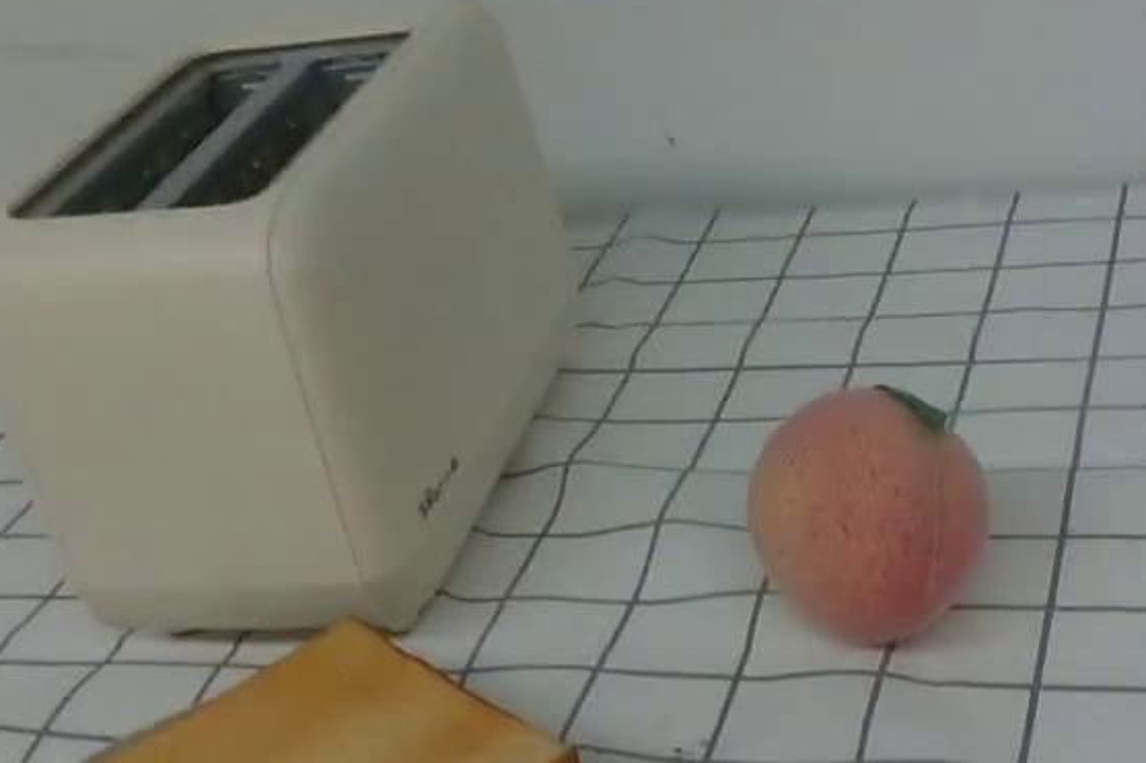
estimated width of the peach located at (863, 482):
7 cm.
the peach located at (863, 482) range from camera:
55 cm.
